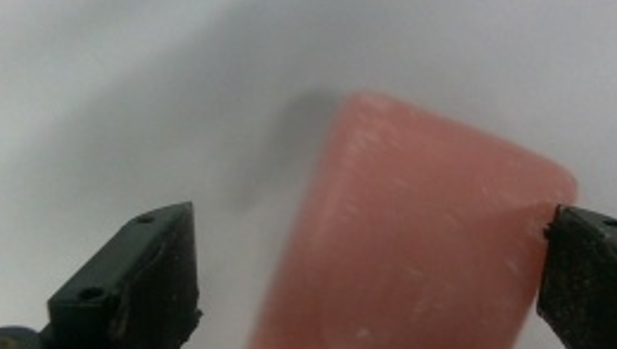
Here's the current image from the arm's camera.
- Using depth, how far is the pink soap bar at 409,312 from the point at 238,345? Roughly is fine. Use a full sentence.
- The actual distance between the pink soap bar at 409,312 and the point at 238,345 is close to 5 centimetres.
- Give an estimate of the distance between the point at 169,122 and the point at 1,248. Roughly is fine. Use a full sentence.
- Taking depth into account, the point at 169,122 and the point at 1,248 are 6 centimetres apart.
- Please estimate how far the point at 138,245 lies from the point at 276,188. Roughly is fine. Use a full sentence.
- Going straight from the point at 138,245 to the point at 276,188 covers 6 centimetres.
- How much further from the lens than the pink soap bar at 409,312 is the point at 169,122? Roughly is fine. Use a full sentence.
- The difference in camera distance, the point at 169,122 minus the pink soap bar at 409,312, is 3 centimetres.
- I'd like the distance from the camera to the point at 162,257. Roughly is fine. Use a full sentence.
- From where the picture was taken, the point at 162,257 is about 8 centimetres away.
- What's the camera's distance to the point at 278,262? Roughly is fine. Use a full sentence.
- The camera sees the point at 278,262 at a depth of 13 centimetres.
